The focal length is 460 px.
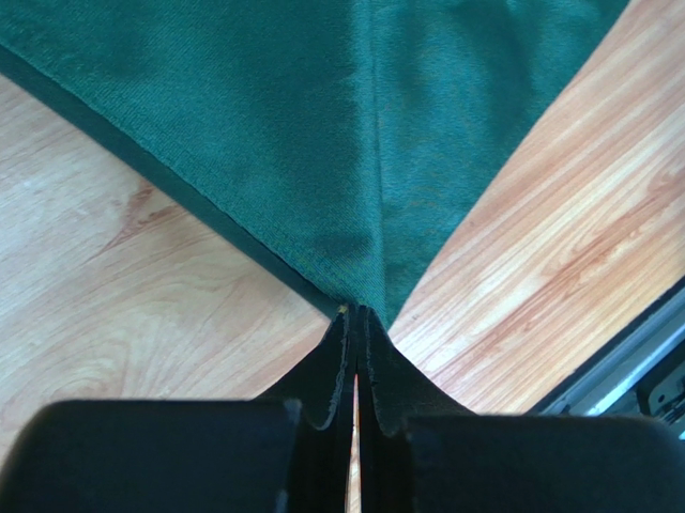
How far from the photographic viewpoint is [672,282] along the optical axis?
0.268 meters

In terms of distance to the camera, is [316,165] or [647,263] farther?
[647,263]

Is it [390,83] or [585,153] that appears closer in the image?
[390,83]

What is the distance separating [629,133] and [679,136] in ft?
0.126

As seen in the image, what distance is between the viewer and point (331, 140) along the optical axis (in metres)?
0.154

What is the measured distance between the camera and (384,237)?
0.176 m

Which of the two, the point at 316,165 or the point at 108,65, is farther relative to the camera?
the point at 316,165

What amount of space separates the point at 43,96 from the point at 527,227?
185mm

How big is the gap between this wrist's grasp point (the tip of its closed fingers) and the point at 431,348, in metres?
0.073

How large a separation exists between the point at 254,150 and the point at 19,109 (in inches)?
2.44

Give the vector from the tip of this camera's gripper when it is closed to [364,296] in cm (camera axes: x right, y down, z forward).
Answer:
(0.4, -0.5, 2.6)

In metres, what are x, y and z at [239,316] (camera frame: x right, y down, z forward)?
(-0.037, 0.022, 0.167)

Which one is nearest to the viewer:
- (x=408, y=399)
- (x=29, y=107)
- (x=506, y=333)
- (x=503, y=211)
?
(x=408, y=399)

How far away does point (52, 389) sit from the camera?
15.0 cm

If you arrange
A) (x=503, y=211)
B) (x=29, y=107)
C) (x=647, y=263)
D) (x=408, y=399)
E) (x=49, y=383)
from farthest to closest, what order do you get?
(x=647, y=263)
(x=503, y=211)
(x=49, y=383)
(x=29, y=107)
(x=408, y=399)

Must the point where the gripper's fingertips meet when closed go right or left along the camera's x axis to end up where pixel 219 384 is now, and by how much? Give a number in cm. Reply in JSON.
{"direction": "left", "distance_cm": 5.0}

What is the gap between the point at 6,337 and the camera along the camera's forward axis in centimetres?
14.0

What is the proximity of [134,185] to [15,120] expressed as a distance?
32 millimetres

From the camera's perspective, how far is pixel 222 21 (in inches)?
5.26

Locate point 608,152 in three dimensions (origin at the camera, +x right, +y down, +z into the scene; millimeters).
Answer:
(126, -49, 212)

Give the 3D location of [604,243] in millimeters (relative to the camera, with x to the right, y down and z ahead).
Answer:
(135, -7, 232)

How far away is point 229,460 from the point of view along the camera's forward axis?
0.101 ft

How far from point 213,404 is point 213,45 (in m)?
0.127

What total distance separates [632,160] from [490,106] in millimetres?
95

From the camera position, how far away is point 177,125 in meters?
0.138

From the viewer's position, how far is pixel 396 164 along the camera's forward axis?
170mm

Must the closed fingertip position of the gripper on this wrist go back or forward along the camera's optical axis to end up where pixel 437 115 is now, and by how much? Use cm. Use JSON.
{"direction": "forward", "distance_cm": 2.1}
